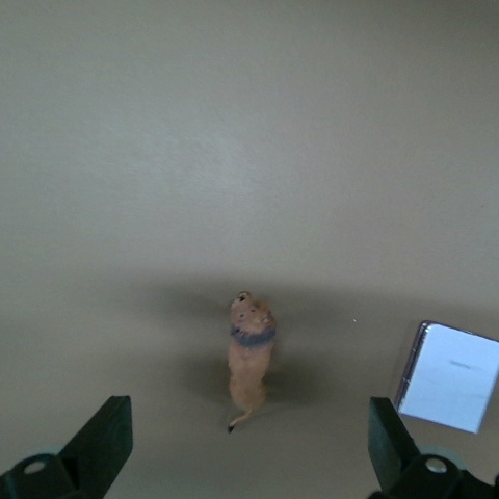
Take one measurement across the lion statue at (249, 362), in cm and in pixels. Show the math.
True span ≈ 3.2 cm
Edge pixels: (227, 361), (270, 363)
Span in the image = √((270 − 227)² + (363 − 361)²) = 43 px
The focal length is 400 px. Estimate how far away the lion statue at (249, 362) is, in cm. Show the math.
Distance from the camera = focal length × true span / span in the image = 400 × 3.2 / 43 = 29.8 cm
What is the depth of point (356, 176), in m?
0.343
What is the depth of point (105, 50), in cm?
31.2
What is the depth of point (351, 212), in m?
0.346
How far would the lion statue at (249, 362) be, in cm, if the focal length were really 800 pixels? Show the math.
Distance from the camera = focal length × true span / span in the image = 800 × 3.2 / 43 = 59.5 cm
